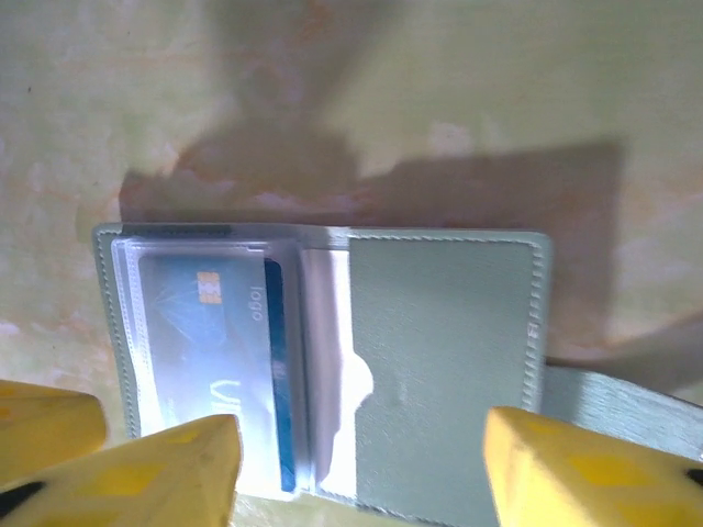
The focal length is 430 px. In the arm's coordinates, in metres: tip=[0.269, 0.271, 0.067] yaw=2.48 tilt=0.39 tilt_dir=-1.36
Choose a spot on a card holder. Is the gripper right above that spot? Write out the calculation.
Card holder: at (423, 321)
Spot straight below the gripper: (406, 349)
Error right in the picture ≈ 0.005 m
Error up in the picture ≈ 0.009 m
Picture right, in the arm's axes = (cos(yaw), sin(yaw)) = (cos(2.48), sin(2.48)) = (-0.789, 0.614)
Picture up, in the arm's axes = (-sin(yaw), cos(yaw)) = (-0.614, -0.789)
Move = error right · picture right + error up · picture up = 0.005 · (-0.789, 0.614) + 0.009 · (-0.614, -0.789) = (-0.009, -0.004) m
Target = tip + move = (0.269, 0.271) + (-0.009, -0.004) = (0.260, 0.267) m
Distance to move = √((-0.009)² + (-0.004)²) = 0.010 m
Lined up (within 0.02 m)? 0.010 < 0.02, so yes
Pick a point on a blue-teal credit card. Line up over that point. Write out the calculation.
Blue-teal credit card: at (213, 307)
Spot straight below the gripper: (406, 349)
Error right in the picture ≈ -0.065 m
Error up in the picture ≈ 0.013 m
Picture right, in the arm's axes = (cos(yaw), sin(yaw)) = (cos(2.48), sin(2.48)) = (-0.789, 0.614)
Picture up, in the arm's axes = (-sin(yaw), cos(yaw)) = (-0.614, -0.789)
Move = error right · picture right + error up · picture up = -0.065 · (-0.789, 0.614) + 0.013 · (-0.614, -0.789) = (0.043, -0.050) m
Target = tip + move = (0.269, 0.271) + (0.043, -0.050) = (0.312, 0.221) m
Distance to move = √(0.043² + (-0.050)²) = 0.066 m
Already lined up (within 0.02 m)? 0.066 ≥ 0.02, so no
